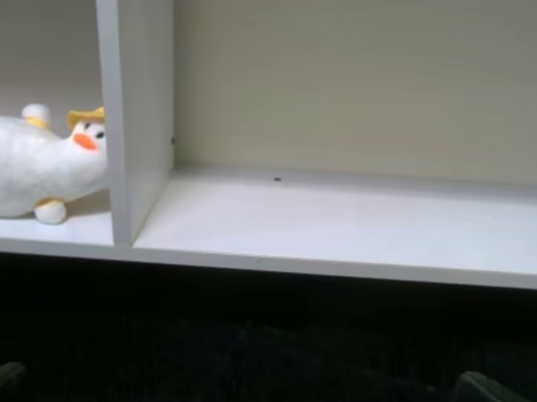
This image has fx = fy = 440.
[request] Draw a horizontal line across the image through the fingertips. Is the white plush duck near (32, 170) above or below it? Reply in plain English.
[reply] The white plush duck near (32, 170) appears above the fingertips in the image.
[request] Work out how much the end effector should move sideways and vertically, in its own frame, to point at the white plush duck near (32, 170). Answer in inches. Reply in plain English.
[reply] The sideways and vertical offset from the gripper's axis to the white plush duck near (32, 170) is 6.1 inches left and 1.2 inches down.
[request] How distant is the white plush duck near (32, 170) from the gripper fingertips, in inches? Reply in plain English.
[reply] Measured from the fingertips, the white plush duck near (32, 170) is 10.8 inches away.
